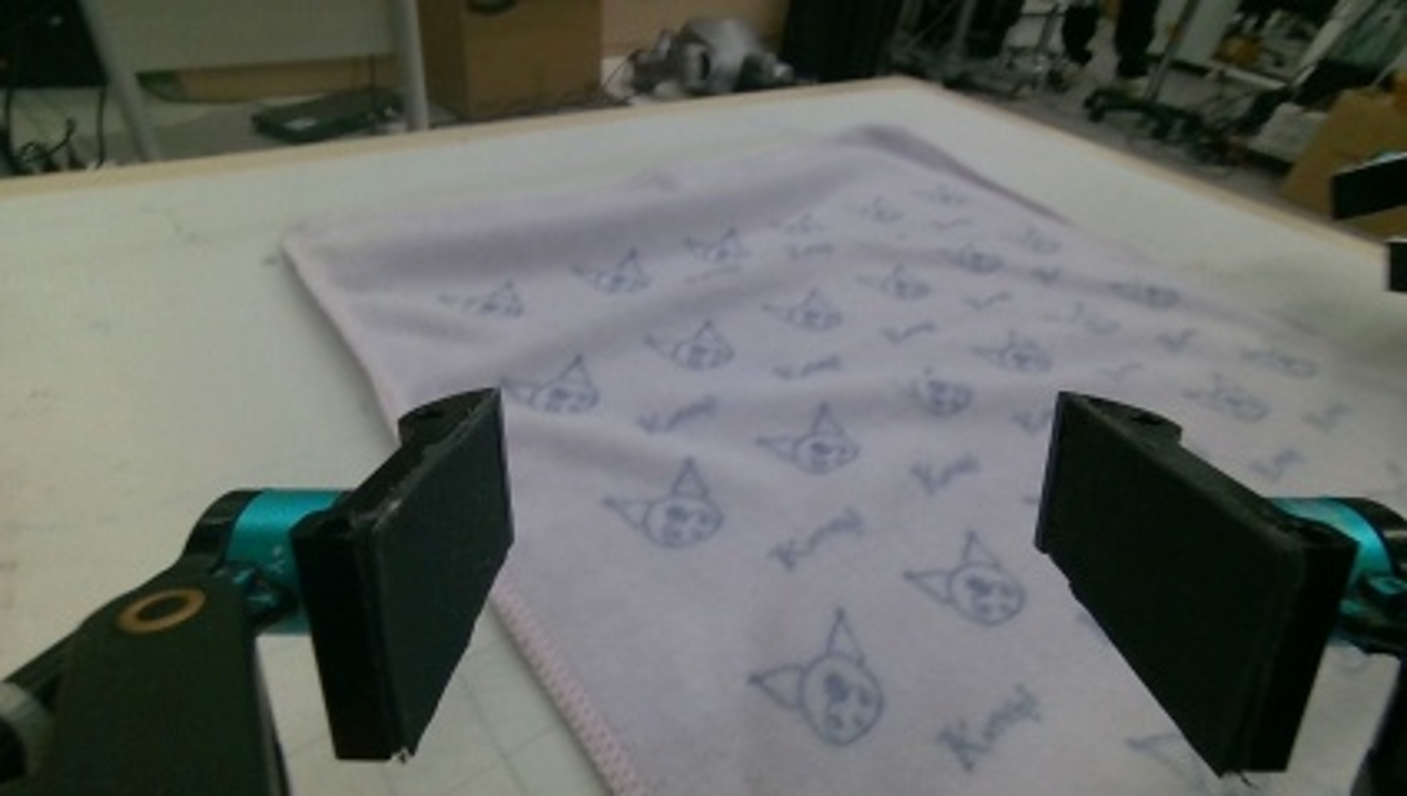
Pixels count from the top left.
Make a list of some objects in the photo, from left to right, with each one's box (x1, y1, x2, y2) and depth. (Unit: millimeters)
- brown cardboard box: [176, 56, 398, 103]; 2027 mm
- light purple blanket: [285, 129, 1407, 796]; 232 mm
- brown cardboard box: [418, 0, 601, 119]; 2264 mm
- office chair: [1085, 0, 1201, 139]; 3151 mm
- brown cardboard box: [1281, 90, 1407, 239]; 2442 mm

